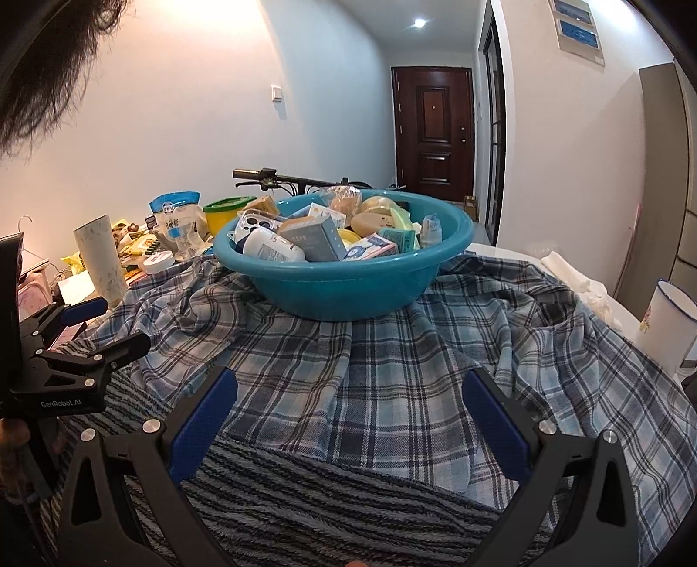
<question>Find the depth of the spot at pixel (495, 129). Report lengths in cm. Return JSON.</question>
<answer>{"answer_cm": 203.6}</answer>
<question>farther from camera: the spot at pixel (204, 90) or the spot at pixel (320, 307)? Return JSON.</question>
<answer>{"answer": "spot at pixel (204, 90)"}</answer>
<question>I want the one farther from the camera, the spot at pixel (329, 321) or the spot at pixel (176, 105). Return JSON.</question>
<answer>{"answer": "spot at pixel (176, 105)"}</answer>
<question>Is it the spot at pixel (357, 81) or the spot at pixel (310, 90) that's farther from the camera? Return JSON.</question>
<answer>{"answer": "spot at pixel (357, 81)"}</answer>
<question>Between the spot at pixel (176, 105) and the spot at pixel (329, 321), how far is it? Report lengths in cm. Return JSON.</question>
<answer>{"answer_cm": 101.9}</answer>
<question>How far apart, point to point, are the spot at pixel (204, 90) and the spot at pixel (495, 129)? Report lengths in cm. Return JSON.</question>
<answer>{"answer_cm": 258.0}</answer>
